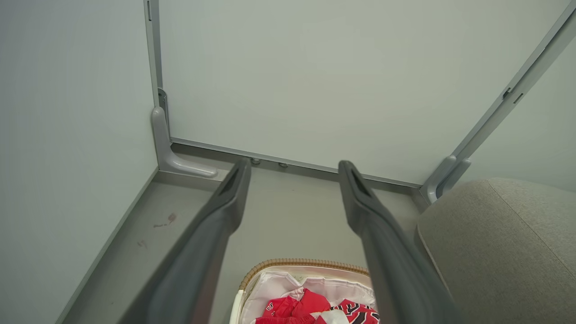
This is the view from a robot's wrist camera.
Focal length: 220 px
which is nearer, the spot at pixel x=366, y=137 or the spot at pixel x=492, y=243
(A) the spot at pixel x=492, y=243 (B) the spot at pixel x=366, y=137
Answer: (A)
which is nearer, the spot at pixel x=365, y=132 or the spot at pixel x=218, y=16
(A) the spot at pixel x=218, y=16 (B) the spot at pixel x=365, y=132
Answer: (A)
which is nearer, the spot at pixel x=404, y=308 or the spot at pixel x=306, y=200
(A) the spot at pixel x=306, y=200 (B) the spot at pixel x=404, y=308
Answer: (B)
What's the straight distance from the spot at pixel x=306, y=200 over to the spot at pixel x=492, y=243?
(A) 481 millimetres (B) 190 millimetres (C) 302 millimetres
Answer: (A)
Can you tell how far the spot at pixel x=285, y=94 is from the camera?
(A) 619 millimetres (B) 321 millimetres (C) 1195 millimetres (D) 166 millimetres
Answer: (A)
